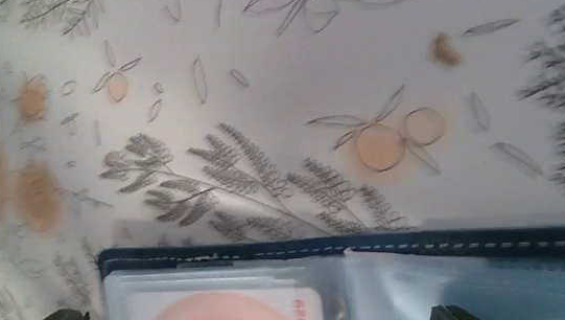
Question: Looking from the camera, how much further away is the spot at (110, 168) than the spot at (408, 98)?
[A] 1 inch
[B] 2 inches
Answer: B

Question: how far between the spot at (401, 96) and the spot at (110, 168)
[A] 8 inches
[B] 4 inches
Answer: B

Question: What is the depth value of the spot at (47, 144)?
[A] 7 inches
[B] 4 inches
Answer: A

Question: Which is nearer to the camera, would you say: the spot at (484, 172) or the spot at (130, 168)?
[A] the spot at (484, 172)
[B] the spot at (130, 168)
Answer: A

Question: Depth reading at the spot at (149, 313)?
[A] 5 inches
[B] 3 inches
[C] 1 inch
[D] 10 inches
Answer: A

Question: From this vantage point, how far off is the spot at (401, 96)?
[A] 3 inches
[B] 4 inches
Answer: B

